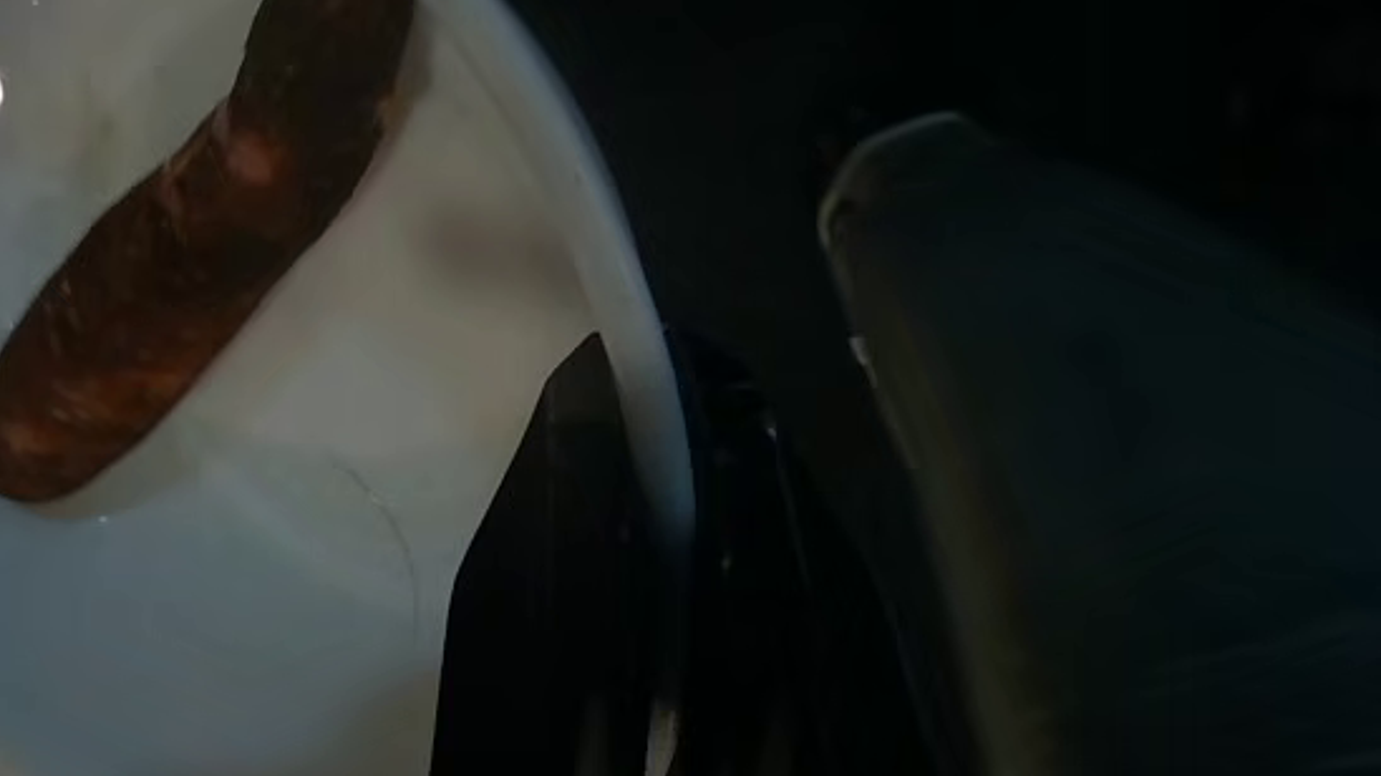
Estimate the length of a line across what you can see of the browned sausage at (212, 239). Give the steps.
Real span ≈ 2.1 cm
Endpoints: (139, 184), (274, 286)
Span in the image = sqrt((274 - 139)^2 + (286 - 184)^2) = 169 px
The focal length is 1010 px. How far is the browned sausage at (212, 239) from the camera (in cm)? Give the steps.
Depth = focal length * real span / span in the image = 1010 * 2.1 / 169 = 12.6 cm
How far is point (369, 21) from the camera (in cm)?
10.4
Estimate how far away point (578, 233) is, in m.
0.082
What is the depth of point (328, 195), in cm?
12.1
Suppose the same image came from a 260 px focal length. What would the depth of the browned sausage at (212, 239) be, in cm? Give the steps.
Depth = focal length * real span / span in the image = 260 * 2.1 / 169 = 3.2 cm
